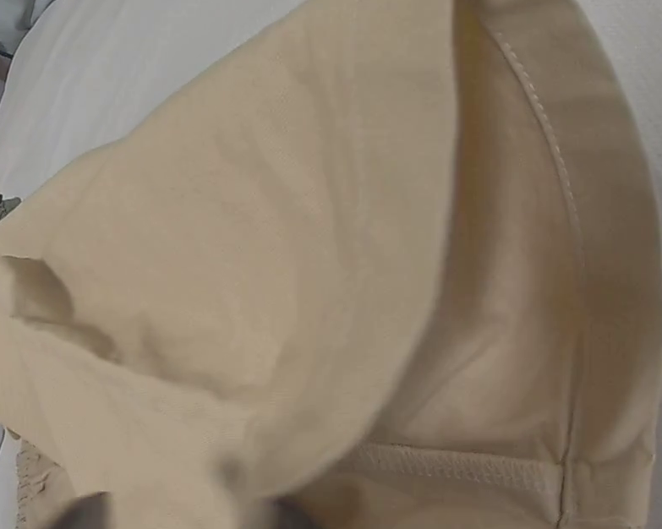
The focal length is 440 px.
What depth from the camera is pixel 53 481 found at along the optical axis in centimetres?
22.4

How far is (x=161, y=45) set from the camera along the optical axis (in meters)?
0.34

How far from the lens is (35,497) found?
9.21 inches

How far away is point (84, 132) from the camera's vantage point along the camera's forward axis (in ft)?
1.31

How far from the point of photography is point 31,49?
0.86m

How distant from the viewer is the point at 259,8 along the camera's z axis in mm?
255

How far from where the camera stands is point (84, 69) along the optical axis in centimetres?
48.2

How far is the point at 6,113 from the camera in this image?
0.82 meters

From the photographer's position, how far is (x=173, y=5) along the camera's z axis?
1.146ft
